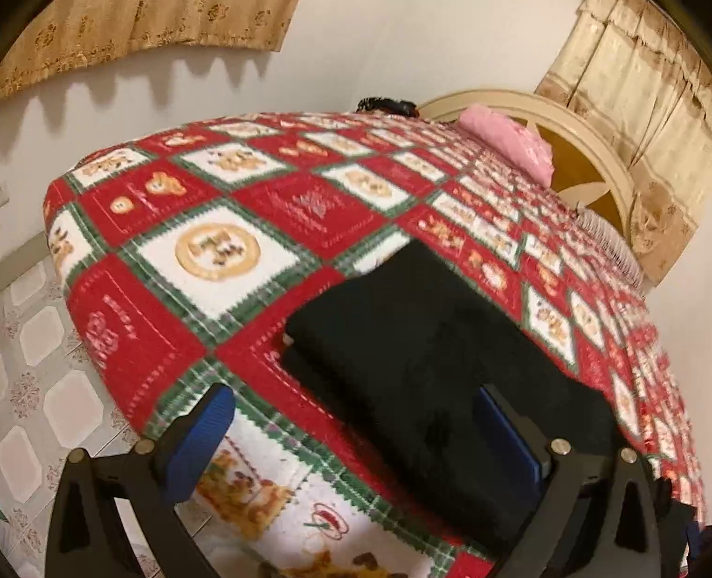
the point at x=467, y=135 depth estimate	1193 millimetres
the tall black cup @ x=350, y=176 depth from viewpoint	not in view
